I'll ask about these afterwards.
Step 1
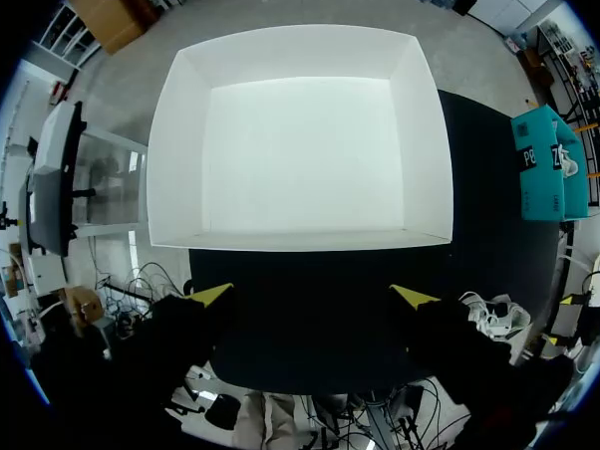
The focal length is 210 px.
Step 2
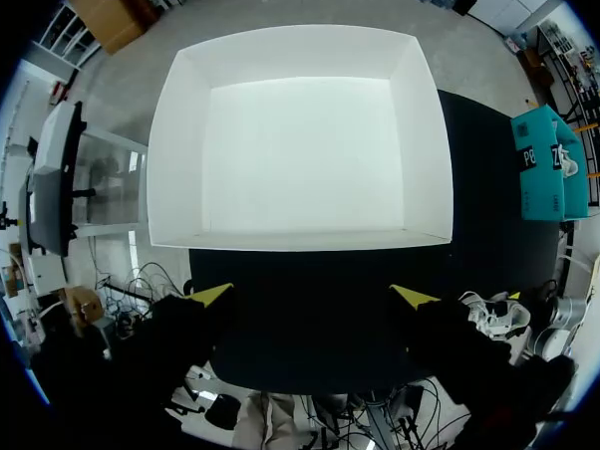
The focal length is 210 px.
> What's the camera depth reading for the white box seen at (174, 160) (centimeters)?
26.8
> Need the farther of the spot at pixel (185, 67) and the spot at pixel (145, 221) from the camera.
spot at pixel (145, 221)
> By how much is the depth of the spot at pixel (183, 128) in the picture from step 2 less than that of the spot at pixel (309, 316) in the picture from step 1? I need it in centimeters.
8.1
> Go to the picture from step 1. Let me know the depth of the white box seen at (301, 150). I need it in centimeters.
34.0
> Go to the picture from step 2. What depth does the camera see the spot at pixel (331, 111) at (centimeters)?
33.2
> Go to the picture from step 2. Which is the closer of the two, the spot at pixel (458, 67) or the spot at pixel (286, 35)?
spot at pixel (286, 35)
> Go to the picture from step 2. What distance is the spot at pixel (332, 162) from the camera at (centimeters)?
33.9
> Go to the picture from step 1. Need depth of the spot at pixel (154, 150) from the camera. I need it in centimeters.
22.1
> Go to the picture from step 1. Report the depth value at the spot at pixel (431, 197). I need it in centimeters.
24.1
